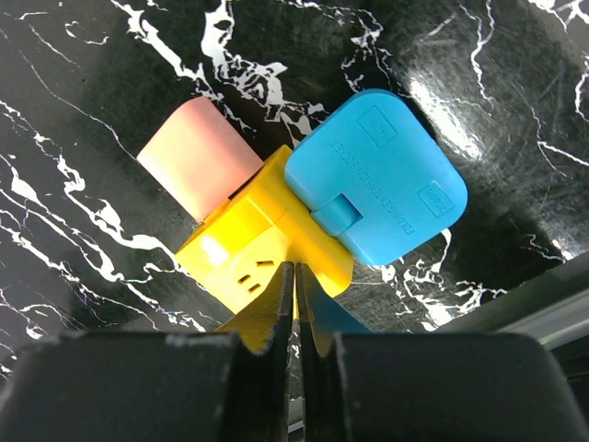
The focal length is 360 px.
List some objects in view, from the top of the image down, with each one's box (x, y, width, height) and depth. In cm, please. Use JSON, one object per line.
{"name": "blue plastic case", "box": [285, 89, 183, 176], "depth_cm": 14.2}
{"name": "pink block", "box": [137, 97, 126, 125], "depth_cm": 15.8}
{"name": "yellow plastic block", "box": [176, 145, 177, 168], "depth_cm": 15.3}

